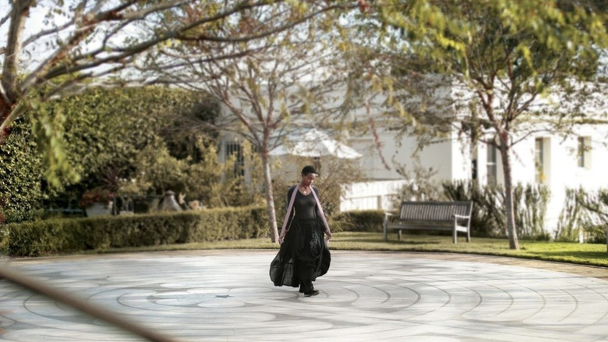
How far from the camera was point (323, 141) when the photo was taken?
791 inches

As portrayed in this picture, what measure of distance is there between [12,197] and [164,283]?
2.95 m

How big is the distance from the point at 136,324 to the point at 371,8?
192 inches

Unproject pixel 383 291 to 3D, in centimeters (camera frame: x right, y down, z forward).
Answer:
(109, 164, 1181)

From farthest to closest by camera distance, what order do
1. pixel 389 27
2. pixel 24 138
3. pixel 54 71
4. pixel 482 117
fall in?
pixel 482 117 > pixel 24 138 > pixel 389 27 > pixel 54 71

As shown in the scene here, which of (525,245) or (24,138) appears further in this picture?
(525,245)

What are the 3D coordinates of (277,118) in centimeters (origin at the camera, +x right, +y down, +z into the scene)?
(-55, -112, 1839)

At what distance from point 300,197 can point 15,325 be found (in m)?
4.05

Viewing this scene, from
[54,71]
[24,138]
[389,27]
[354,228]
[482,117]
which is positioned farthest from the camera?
[354,228]

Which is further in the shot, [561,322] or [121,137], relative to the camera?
[121,137]

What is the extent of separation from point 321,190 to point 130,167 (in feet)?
20.9

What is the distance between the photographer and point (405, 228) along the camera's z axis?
1941cm

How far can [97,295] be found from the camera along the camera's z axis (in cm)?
1182

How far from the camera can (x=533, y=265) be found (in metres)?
14.8

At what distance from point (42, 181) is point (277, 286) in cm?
844

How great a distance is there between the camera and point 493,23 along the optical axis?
16062 mm

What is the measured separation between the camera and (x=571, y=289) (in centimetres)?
1189

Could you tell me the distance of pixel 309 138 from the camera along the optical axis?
19.7 meters

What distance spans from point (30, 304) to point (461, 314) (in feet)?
17.7

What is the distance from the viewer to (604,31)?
6.30 m

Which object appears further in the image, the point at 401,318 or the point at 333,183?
the point at 333,183

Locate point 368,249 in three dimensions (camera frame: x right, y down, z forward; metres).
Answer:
(1.33, 1.62, 17.94)

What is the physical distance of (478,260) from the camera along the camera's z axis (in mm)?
15797
